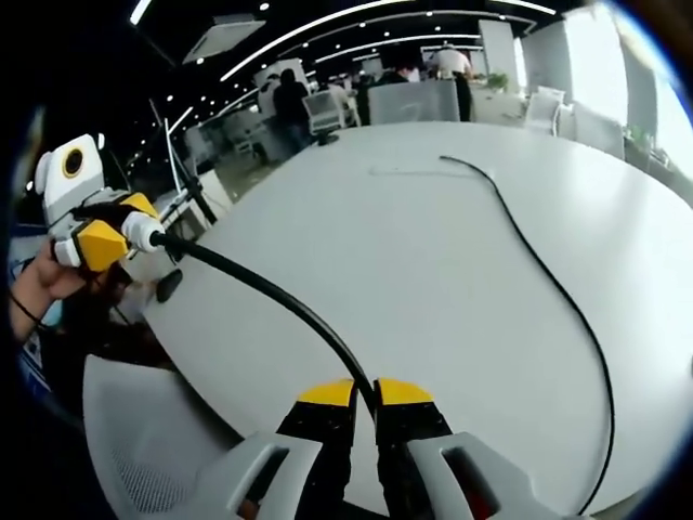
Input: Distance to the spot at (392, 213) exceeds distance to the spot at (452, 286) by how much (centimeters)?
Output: 13.3 cm.
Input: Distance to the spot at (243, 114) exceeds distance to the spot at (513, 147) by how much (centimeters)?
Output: 269.8 cm.
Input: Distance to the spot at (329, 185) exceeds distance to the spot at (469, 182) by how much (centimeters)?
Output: 13.5 cm.
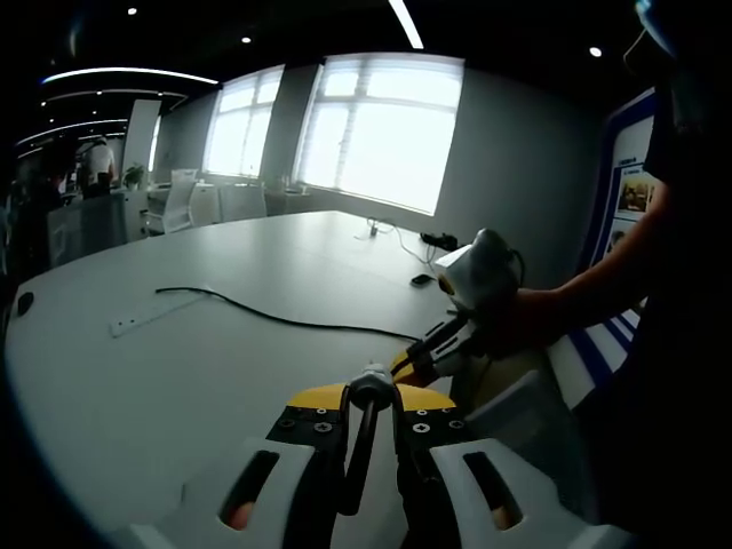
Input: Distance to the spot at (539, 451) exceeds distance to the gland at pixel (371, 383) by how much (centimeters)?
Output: 5.6 cm.
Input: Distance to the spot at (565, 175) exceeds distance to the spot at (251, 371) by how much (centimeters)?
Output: 115.2 cm.
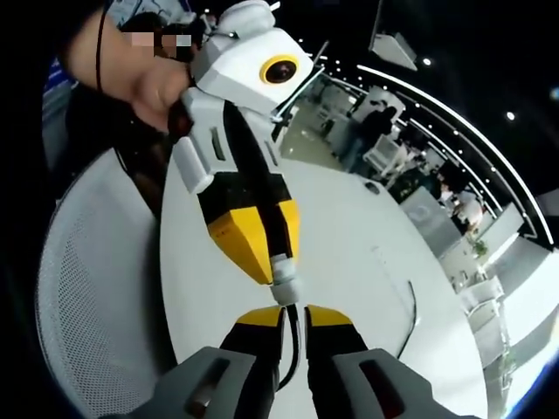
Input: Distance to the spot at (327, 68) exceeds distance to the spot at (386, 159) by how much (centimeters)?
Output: 112.3 cm.
